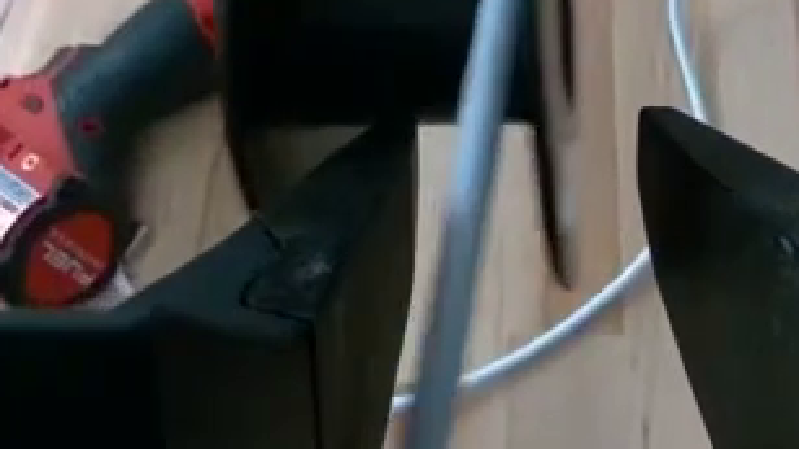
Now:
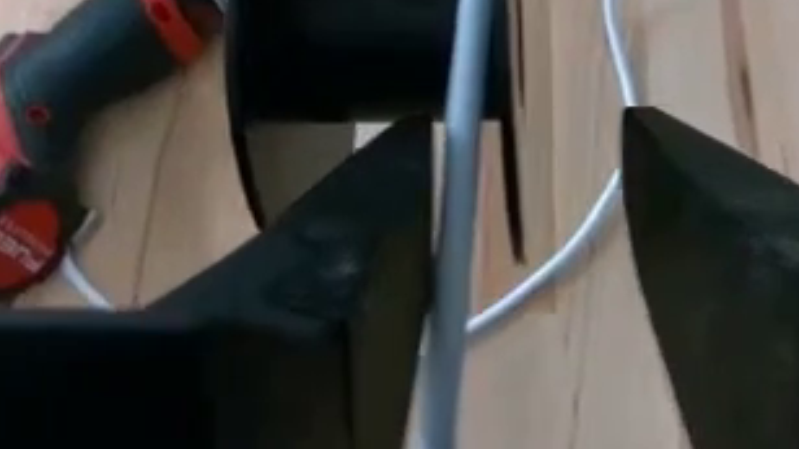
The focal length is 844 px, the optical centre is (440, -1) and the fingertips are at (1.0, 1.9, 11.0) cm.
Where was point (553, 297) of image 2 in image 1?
[620, 318]
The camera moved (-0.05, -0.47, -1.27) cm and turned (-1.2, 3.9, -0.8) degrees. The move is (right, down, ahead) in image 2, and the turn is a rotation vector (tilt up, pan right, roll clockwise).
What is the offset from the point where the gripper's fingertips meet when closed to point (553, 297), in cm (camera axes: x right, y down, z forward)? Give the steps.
Same point in image 1: (620, 318)
Lens distortion: small
With the camera's turn undone = (620, 318) rotated by (1.2, -3.9, 0.8) degrees = (555, 296)
Disparity in x = 555 - 553 = 2 px, too small to triangulate
Depth ~ 33.8 cm
Right of the camera = (x - centre x) * depth / focal length = (553 - 440) * 33.8 / 844 = 4.5 cm
Down from the camera = (y - centre y) * depth / focal length = (297 - (-1)) * 33.8 / 844 = 11.9 cm
Offset = (right, down, depth) - fingertips = (4.5, 11.9, 33.8) - (1.0, 1.9, 11.0) = (3.5, 10.0, 22.8) cm
Between the fingers? no
